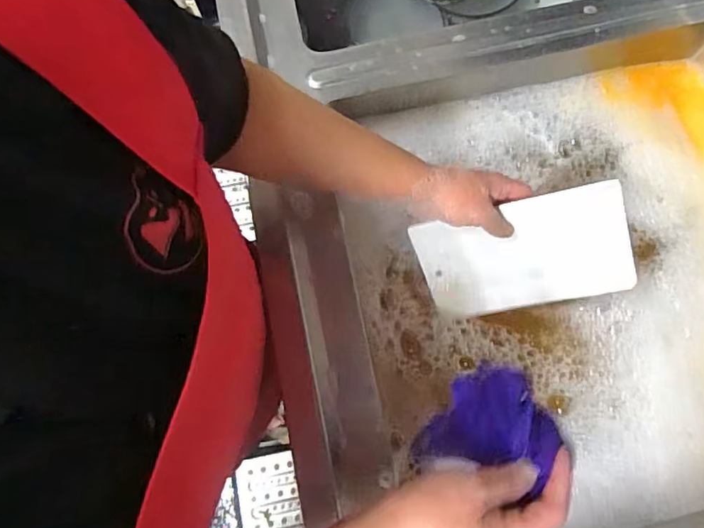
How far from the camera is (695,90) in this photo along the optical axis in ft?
2.059

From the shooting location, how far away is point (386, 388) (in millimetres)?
603

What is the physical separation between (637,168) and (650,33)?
15.7 cm

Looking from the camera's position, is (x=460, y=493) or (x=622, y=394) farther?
(x=622, y=394)

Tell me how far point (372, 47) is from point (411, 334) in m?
0.333

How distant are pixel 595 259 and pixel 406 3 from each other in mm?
398

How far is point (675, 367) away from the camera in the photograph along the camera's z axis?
58.4 cm

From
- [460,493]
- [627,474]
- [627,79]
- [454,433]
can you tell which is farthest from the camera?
[627,79]

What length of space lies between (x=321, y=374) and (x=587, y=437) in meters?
0.296

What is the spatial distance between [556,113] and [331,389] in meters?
0.436

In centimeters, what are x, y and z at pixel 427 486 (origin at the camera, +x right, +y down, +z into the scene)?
(5.2, 14.9, 36.5)

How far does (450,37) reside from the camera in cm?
58.3

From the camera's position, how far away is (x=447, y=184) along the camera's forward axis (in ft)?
1.609

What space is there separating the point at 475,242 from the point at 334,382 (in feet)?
0.688

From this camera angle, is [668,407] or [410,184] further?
[668,407]

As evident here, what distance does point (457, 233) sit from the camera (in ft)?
1.842

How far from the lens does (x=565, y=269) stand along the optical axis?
0.563 m

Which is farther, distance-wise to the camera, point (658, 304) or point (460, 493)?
point (658, 304)

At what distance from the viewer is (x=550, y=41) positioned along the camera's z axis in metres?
0.574

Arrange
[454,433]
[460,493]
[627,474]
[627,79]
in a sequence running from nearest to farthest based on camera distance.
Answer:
[460,493] → [454,433] → [627,474] → [627,79]

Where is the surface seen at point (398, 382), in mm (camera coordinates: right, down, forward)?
(54, 133, 603)

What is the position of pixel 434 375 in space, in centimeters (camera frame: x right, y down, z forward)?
(9.5, 12.6, 60.5)

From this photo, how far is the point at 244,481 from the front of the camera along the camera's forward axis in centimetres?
125.4
